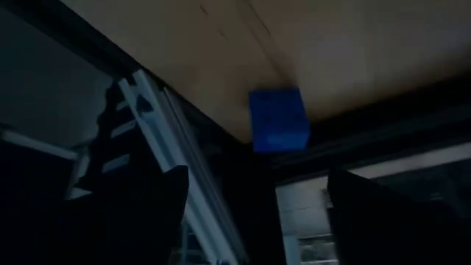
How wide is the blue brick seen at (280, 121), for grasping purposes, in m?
0.031 meters.
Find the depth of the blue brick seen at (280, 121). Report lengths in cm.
13.2 centimeters.
